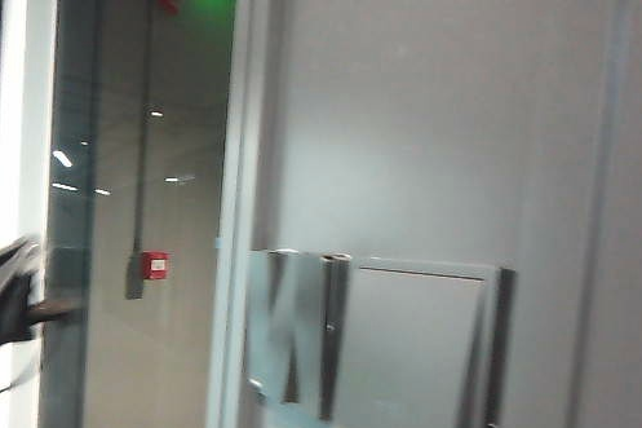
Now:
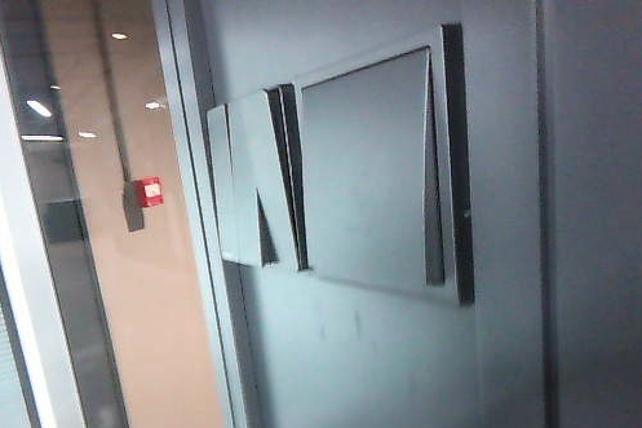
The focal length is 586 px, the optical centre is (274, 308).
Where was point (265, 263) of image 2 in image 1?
[285, 400]
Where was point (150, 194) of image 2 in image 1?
[155, 268]
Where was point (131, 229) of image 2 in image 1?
[128, 296]
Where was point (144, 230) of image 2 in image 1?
[140, 300]
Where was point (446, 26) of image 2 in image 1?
[504, 270]
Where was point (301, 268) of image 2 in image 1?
[321, 417]
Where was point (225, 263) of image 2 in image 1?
[241, 383]
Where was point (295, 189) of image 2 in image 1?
[331, 347]
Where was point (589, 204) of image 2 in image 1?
out of view
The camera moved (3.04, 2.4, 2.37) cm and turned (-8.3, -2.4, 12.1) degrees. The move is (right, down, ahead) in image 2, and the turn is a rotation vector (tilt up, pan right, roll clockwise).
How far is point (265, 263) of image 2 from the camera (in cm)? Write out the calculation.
In image 1: (285, 400)
Lens distortion: small
With the camera's turn undone = (285, 400) rotated by (8.3, 2.4, -12.1) degrees = (319, 308)
Shift in x = 319 − 265 = 54 px
Pixels from centre = 319 − 274 = 45 px
Depth = (focal length × move right − pixels from centre × move ahead) / shift = (586 × 3.04 − 45 × 2.37) / 54 = (1781.44 − 106.65) / 54 = 1674.79 / 54 = 31.0 cm
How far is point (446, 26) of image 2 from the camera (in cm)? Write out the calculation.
In image 1: (504, 270)
Lens distortion: small
With the camera's turn undone = (504, 270) rotated by (8.3, 2.4, -12.1) degrees = (516, 130)
Shift in y = 130 − 26 = 104 px
Pixels from centre = 130 − 308 = -178 px
Depth = (focal length × move down − pixels from centre × move ahead) / shift = (586 × 2.4 − (-178) × 2.37) / 104 = (1406.4 − (-421.86)) / 104 = 1828.26 / 104 = 17.6 cm
